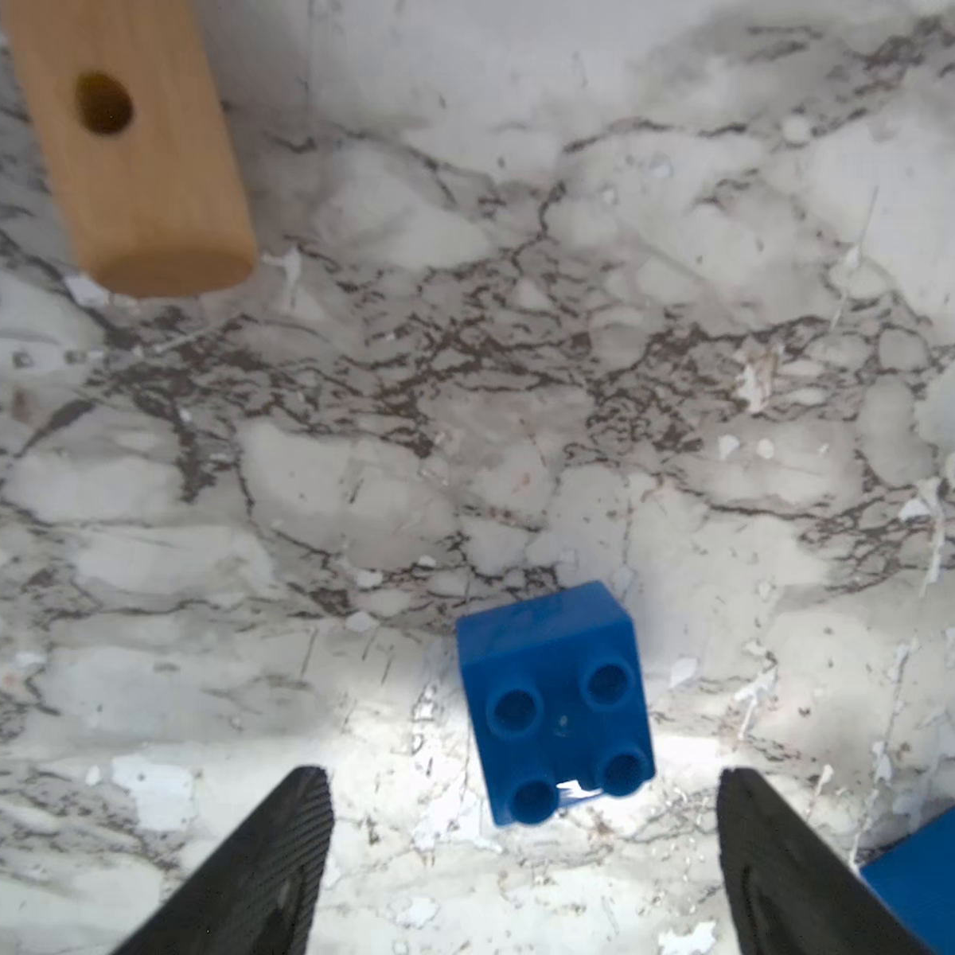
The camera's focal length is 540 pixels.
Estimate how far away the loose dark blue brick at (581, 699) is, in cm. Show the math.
Real size ~ 3.0 cm
Edge pixels: (472, 724), (643, 686)
Size in pixels = sqrt((643 - 472)**2 + (724 - 686)**2) = 175 px
Distance = focal length * real size / size in pixels = 540 * 3.0 / 175 = 9.3 cm
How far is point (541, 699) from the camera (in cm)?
9.0
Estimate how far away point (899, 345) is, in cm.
11.8
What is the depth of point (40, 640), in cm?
10.0
